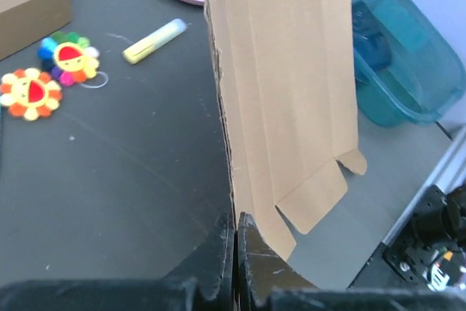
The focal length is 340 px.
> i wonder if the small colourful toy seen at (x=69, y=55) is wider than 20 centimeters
no
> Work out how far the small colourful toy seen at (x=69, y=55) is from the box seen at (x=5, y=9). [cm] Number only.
8.0
